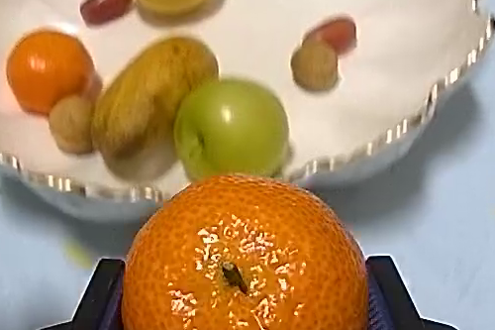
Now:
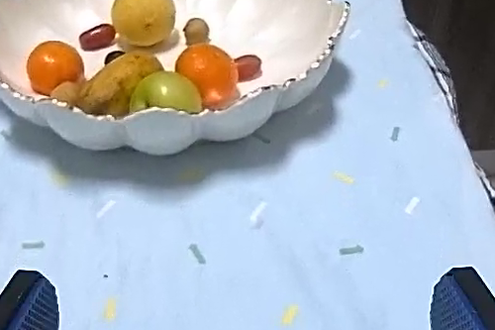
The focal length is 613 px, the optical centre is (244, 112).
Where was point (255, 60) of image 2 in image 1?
[347, 25]
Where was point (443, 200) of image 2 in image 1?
out of view
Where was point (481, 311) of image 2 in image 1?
on the gripper
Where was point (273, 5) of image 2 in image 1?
out of view
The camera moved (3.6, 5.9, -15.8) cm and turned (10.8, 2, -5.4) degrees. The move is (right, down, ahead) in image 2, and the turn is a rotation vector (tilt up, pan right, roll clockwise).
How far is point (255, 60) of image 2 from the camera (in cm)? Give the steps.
In image 1: (347, 25)
Lens distortion: small
Without the rotation = (347, 25) rotated by (-10.8, -2, 5.4) degrees = (327, 150)
Parallax in y = 150 - 60 = 90 px
Pixels from centre = 150 - 112 = 38 px
Depth = (focal length * move down - pixels from centre * move ahead) / parallax = (613 * 5.9 - 38 * (-15.8)) / 90 = (3616.7 - (-600.4)) / 90 = 4217.1 / 90 = 46.9 cm
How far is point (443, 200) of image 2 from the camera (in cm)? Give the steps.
In image 1: out of view, so can't triangulate
Estimated depth: about 36.7 cm
